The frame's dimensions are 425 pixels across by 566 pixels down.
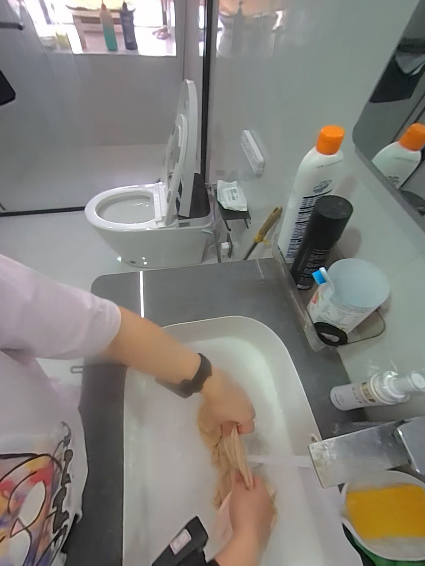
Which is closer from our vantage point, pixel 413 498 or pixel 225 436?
pixel 413 498

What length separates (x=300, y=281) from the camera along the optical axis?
1.488ft

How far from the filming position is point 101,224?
127.2cm

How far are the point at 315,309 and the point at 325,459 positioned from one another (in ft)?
0.665

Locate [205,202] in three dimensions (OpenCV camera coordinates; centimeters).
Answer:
(-5.0, -61.4, 181.4)

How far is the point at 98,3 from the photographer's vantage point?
159.8cm

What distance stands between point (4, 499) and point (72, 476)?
4.15 inches

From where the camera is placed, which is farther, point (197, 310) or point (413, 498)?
point (197, 310)

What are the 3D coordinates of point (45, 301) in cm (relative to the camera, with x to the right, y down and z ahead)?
(-16.0, 1.8, 22.9)

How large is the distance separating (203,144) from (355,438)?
245.8cm

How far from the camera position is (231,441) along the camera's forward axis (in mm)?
439

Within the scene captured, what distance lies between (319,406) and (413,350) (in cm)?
18.7

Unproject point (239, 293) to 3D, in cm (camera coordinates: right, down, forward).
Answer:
(6.4, 2.5, 55.6)

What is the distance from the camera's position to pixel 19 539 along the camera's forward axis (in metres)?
0.185

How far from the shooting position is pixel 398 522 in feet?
1.009

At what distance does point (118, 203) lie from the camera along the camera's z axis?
1.433m

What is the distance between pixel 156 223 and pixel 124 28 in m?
1.755

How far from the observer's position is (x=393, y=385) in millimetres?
324

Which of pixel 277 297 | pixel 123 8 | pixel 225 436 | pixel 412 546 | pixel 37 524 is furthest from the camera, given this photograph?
pixel 123 8

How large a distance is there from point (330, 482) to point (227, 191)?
3.030ft

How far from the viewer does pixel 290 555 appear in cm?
40.9

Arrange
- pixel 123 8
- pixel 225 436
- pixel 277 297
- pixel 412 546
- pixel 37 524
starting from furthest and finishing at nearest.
pixel 123 8
pixel 277 297
pixel 225 436
pixel 412 546
pixel 37 524

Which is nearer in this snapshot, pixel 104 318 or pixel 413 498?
pixel 104 318
